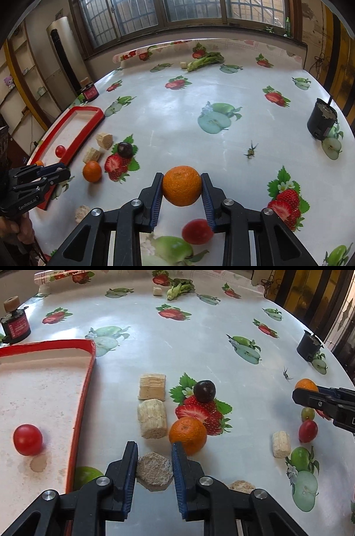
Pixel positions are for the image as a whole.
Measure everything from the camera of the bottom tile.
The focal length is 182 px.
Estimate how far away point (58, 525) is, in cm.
5.6
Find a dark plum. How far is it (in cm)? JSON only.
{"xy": [205, 391], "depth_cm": 20.4}
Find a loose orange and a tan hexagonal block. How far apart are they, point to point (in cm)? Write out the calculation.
Loose orange: at (187, 435), depth ≈ 15.5 cm
Tan hexagonal block: at (155, 473), depth ≈ 10.6 cm
Offset across the image ≈ 3.3 cm
Depth offset = 15.5 − 10.6 = 4.9 cm
Distance = √(offset across the image² + depth offset²) = √(3.3² + 4.9²) = 5.9 cm
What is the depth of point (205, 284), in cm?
53.1
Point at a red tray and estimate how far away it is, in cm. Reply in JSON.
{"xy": [86, 382], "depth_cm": 18.5}
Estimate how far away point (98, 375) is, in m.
0.23
